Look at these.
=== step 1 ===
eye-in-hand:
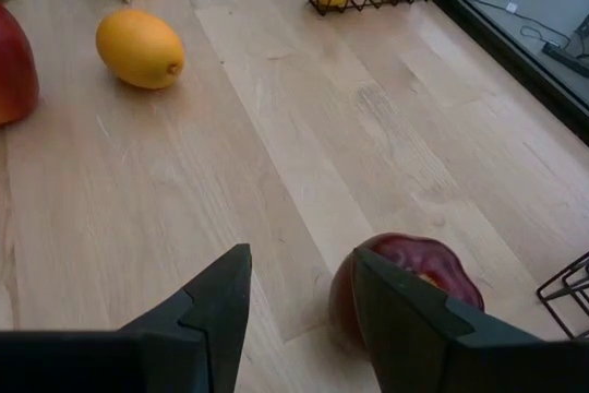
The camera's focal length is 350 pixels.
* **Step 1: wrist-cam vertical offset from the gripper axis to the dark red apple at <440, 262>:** Down: 3.2 cm.
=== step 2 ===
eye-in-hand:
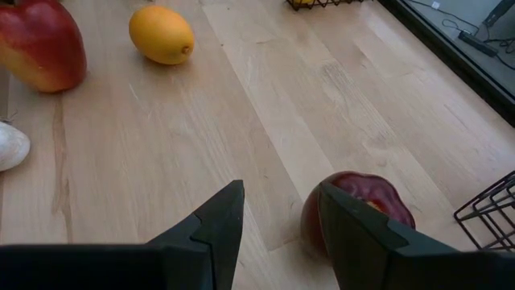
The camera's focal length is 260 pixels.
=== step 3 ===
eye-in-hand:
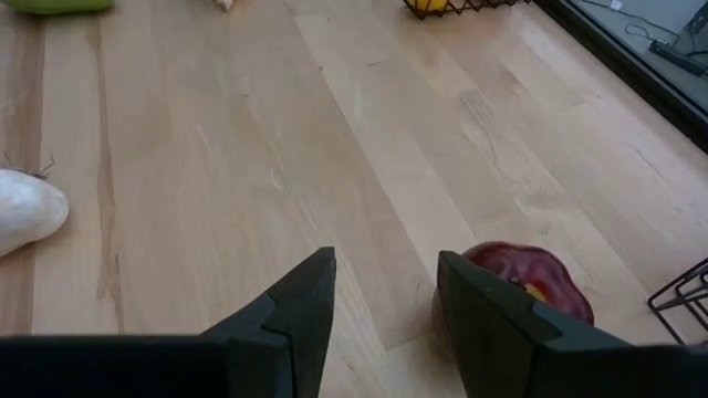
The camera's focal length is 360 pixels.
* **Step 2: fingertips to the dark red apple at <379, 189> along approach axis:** 5.3 cm.
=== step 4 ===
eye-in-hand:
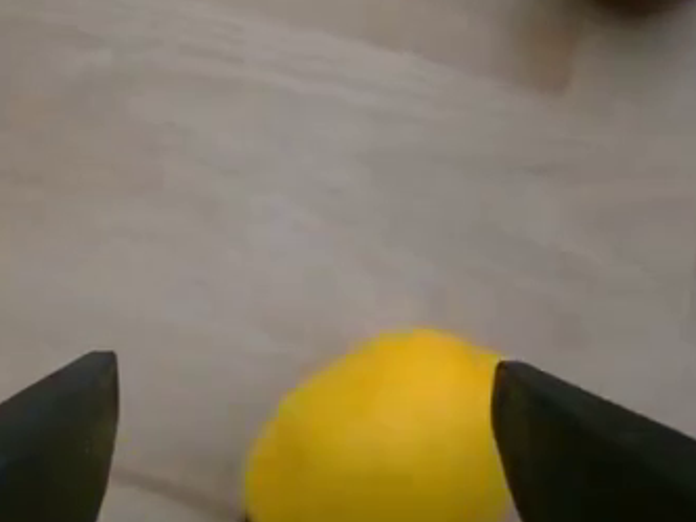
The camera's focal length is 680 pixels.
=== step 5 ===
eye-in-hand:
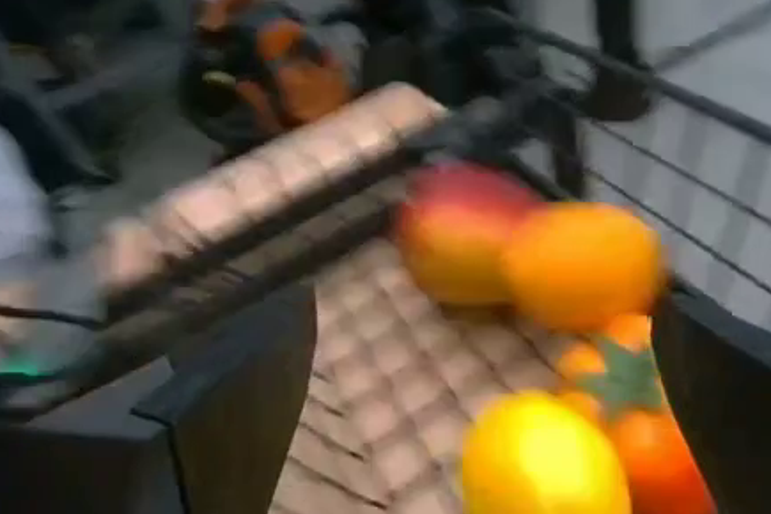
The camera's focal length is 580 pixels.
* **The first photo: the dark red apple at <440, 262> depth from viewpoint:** 16.8 cm.
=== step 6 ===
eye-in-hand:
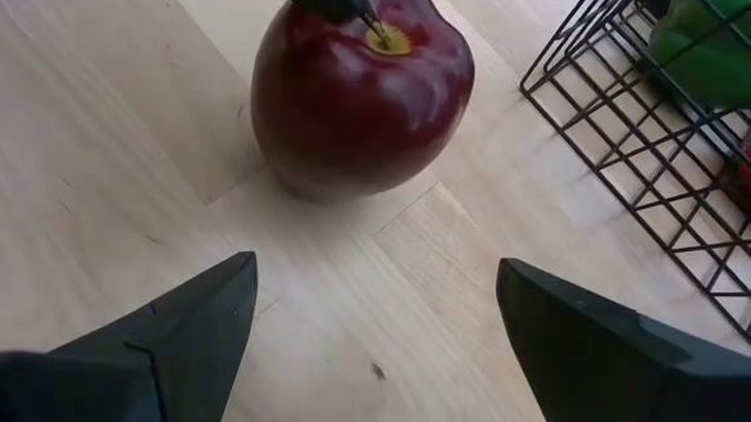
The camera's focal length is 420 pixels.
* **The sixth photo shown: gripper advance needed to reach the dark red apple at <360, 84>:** 1.9 cm.
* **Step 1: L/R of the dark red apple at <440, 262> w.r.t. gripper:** Right.
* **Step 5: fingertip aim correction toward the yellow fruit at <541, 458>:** Right: 1.9 cm; down: 6.8 cm.
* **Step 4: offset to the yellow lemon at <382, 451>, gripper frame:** Right: 1.7 cm; down: 2.9 cm; forward: 2.2 cm.
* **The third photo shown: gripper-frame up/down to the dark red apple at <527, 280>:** Down: 3.5 cm.
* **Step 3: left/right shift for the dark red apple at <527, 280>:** Right: 6.7 cm.
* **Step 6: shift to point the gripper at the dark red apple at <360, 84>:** Left: 0.6 cm; up: 4.6 cm.
